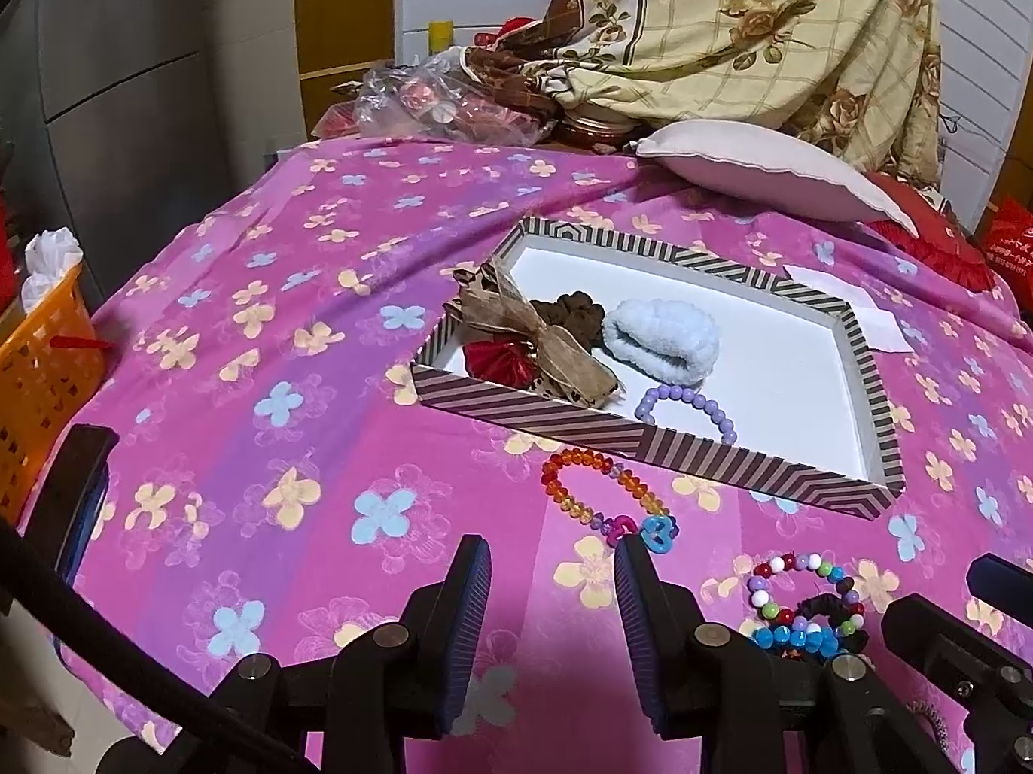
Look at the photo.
**How wide is the pale fluffy scrunchie at 668,339 from the gripper's point of view (centimetres)? Roughly is fine. Tell me briefly.**
That'd be about 8 centimetres.

**Tell me the distance between the pillow at 740,159 and the striped box at 614,435. I need it in centimetres. Roughly is fine. Tell me briefly.**
Around 44 centimetres.

**What's the depth to the burlap bow (centimetres)? Roughly is fine. Tell me briefly.**
The camera is 29 centimetres from the burlap bow.

**Which has the larger depth value, the pale fluffy scrunchie at 668,339 or the striped box? Tell me briefly.**
The pale fluffy scrunchie sits farther back.

**I'd like the distance from the camera to the brown fuzzy scrunchie at 573,312. I need it in centimetres. Roughly is fine. Tell me briefly.**
That's 33 centimetres.

